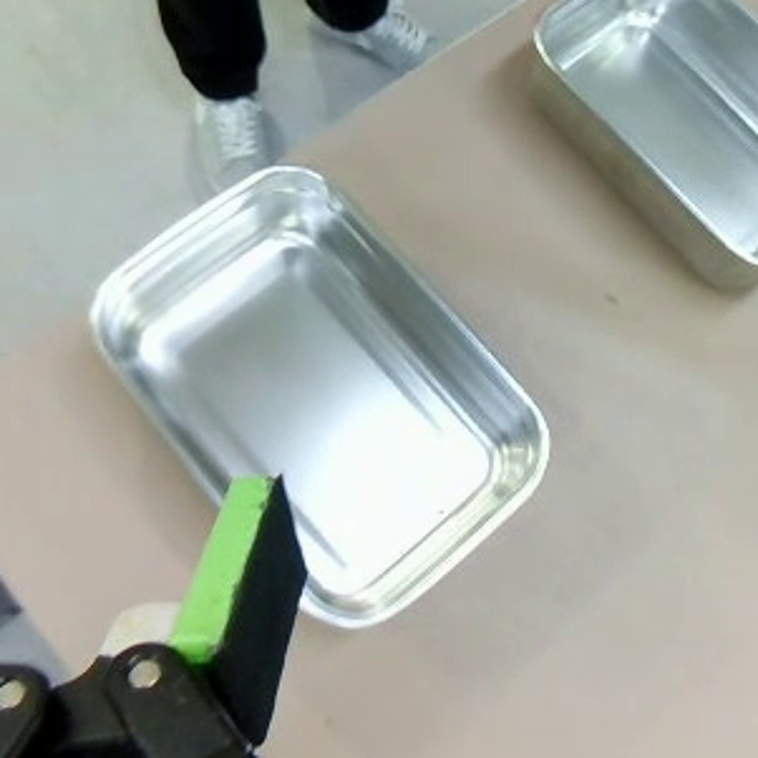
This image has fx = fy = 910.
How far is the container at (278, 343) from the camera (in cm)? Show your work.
True size ~ 13.3 cm
Edges: (205, 485), (434, 296)
Apparent size = sqrt((434 - 205)**2 + (485 - 296)**2) = 297 px
Depth = focal length * true size / apparent size = 910 * 13.3 / 297 = 40.8 cm
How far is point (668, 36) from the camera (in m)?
0.537
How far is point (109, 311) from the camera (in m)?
0.367
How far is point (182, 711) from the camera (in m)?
0.086
